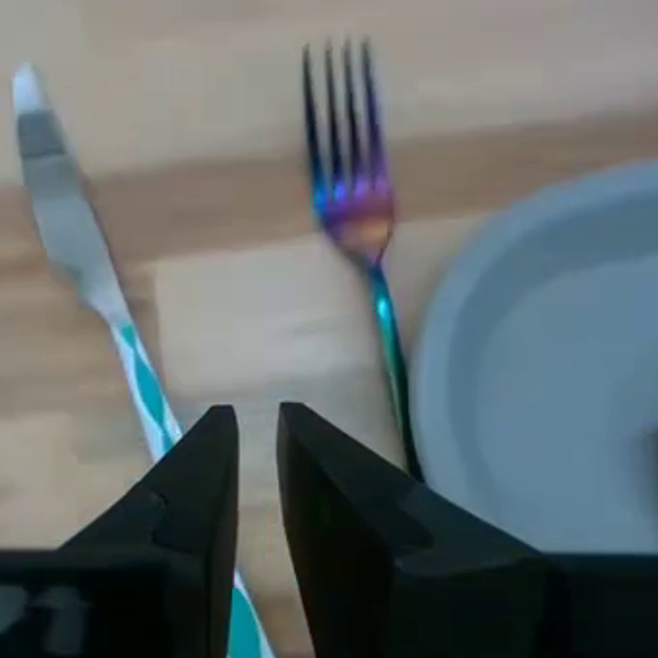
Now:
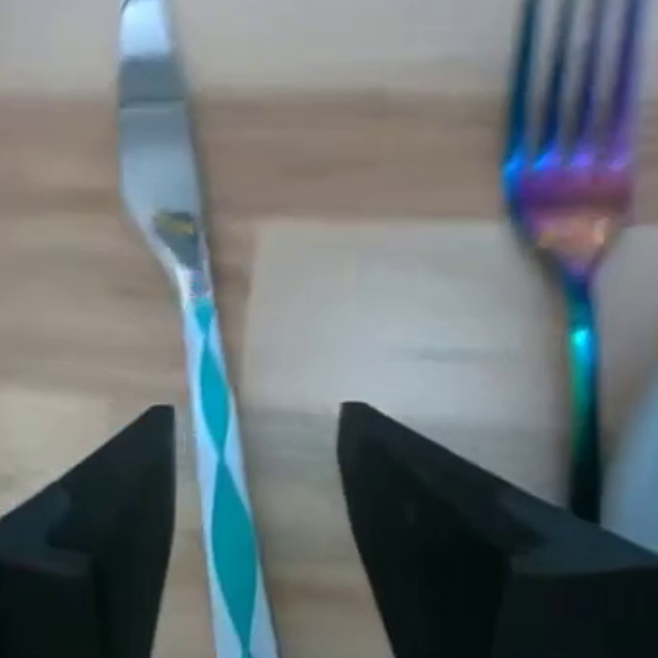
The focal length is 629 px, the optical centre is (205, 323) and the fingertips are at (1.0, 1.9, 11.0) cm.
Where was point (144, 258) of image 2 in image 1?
[72, 302]
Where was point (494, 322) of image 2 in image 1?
[327, 302]
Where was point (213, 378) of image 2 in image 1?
[146, 378]
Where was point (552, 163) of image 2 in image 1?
[344, 190]
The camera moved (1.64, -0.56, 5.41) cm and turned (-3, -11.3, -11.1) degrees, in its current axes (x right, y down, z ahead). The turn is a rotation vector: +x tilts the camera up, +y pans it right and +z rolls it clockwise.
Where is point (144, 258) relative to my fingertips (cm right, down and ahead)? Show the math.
Same point in image 1: (72, 302)
Lens distortion: small
Without the rotation = (72, 302) rotated by (3, 11.3, 11.1) degrees = (207, 257)
Shift in x = 207 − 144 = 63 px
Pixels from centre = 207 − 205 = 2 px
Depth = (focal length × move right − pixels from centre × move ahead) ÷ shift = (629 × 1.64 − 2 × 5.41) ÷ 63 = (1031.56 − 10.82) ÷ 63 = 1020.74 ÷ 63 = 16.2 cm
Right of the camera = (x − centre x) × depth ÷ focal length = (144 − 205) × 16.2 ÷ 629 = -1.6 cm
Down from the camera = (y − centre y) × depth ÷ focal length = (258 − 323) × 16.2 ÷ 629 = -1.7 cm
From the fingertips = (right, down, depth) − fingertips = (-1.6, -1.7, 16.2) − (1.0, 1.9, 11.0) = (-2.6, -3.6, 5.2) cm
Between the fingers? no
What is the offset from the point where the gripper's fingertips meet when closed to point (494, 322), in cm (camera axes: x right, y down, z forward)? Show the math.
Same point in image 1: (327, 302)
Lens distortion: small, but there's too little parallax to triangulate reliably
Depth by eye ≈ 13.7 cm
Right of the camera = (x − centre x) × depth ÷ focal length = (494 − 205) × 13.7 ÷ 629 = 6.3 cm
Down from the camera = (y − centre y) × depth ÷ focal length = (322 − 323) × 13.7 ÷ 629 = 0.0 cm
From the fingertips = (right, down, depth) − fingertips = (6.3, 0.0, 13.7) − (1.0, 1.9, 11.0) = (5.3, -1.9, 2.7) cm
Between the fingers? no
